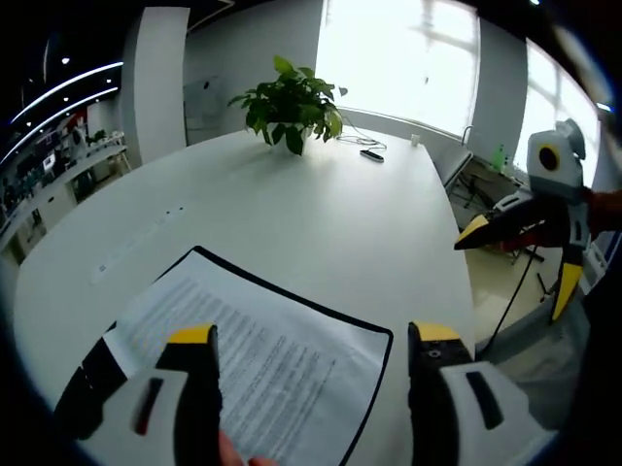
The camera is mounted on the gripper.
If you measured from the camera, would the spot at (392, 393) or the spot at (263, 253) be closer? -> the spot at (392, 393)
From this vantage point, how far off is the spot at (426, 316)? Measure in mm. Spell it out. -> two hundred thirty millimetres
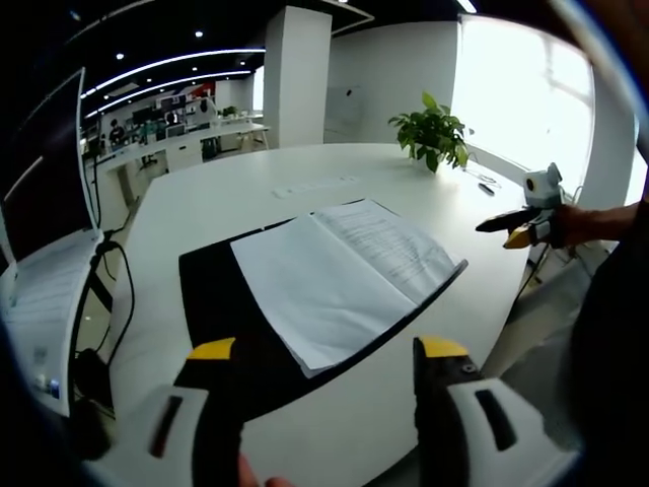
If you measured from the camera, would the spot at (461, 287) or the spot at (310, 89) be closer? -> the spot at (461, 287)
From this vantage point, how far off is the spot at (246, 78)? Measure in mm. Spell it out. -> five thousand one hundred fifty-one millimetres
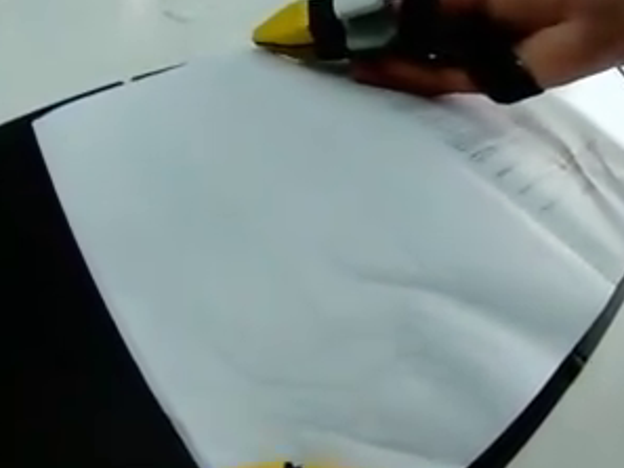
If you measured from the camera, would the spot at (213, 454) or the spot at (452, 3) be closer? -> the spot at (213, 454)
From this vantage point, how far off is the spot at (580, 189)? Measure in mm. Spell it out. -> two hundred thirty-three millimetres
